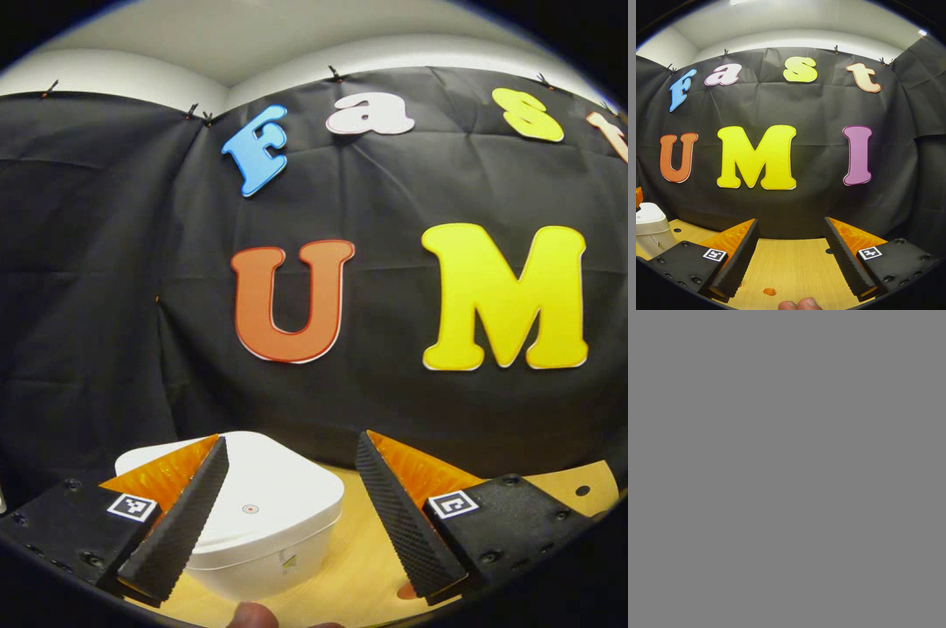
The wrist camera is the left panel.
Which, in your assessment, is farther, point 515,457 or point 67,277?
point 67,277

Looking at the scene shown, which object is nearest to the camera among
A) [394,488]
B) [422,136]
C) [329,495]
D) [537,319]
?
[394,488]

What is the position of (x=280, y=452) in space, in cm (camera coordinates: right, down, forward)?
(-3.8, 18.7, 29.4)

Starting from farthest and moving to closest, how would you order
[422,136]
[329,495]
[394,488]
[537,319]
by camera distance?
[422,136], [537,319], [329,495], [394,488]

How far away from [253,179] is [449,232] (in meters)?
0.51

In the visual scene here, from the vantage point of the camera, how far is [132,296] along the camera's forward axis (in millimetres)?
658

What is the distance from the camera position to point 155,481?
80 millimetres

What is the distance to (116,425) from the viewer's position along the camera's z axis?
0.60 meters

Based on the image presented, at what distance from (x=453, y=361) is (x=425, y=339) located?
2.67 inches

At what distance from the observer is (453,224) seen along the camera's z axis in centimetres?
43.7

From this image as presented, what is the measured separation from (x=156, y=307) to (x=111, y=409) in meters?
0.37

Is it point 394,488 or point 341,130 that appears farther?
point 341,130

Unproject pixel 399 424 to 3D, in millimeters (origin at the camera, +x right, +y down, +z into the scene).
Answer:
(163, 232, 466)

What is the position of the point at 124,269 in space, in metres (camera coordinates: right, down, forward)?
(-0.524, -0.144, 0.639)

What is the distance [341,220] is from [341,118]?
357mm

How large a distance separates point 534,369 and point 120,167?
3.801 feet

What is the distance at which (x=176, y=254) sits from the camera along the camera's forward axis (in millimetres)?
693

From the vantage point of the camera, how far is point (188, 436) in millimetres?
690

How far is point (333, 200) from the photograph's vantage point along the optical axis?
56.1 cm

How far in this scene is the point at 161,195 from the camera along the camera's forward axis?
694mm

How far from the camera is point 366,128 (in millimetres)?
530

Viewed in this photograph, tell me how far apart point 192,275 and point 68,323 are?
0.39 m
